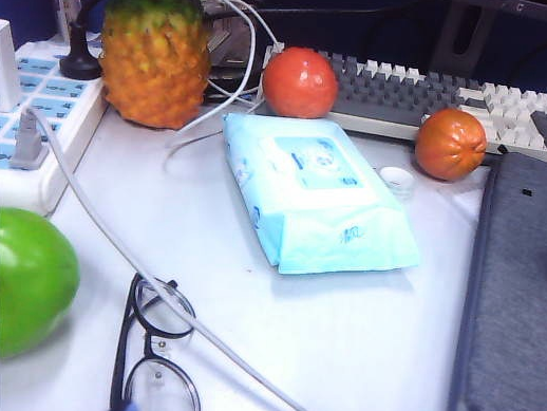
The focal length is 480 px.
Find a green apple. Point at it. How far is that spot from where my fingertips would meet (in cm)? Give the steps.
Where the fingertips would meet: at (295, 406), depth ≈ 9.5 cm
Green apple: at (29, 278), depth ≈ 24.1 cm
Ahead = object depth - fingertip depth = 24.1 - 9.5 = 14.6 cm
Right of the fingertips ≈ -14.8 cm
Down from the fingertips ≈ -0.6 cm
Distance = √(ahead² + right² + down²) = √(14.6² + (-14.8)² + (-0.6)²) = 20.8 cm
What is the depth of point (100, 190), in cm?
40.1
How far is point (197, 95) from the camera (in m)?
0.490
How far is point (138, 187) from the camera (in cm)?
41.4
